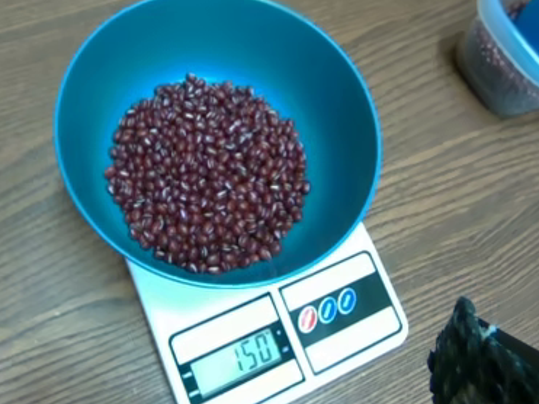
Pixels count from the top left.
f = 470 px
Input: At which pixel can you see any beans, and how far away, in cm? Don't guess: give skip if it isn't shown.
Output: [208, 173], 27.4 cm
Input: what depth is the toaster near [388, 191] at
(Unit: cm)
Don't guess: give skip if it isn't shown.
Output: skip
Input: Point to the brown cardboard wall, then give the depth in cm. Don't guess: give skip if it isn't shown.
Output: skip
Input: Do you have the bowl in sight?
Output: Yes
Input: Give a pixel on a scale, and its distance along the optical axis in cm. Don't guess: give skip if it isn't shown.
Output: [339, 305], 29.6 cm
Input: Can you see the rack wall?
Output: No
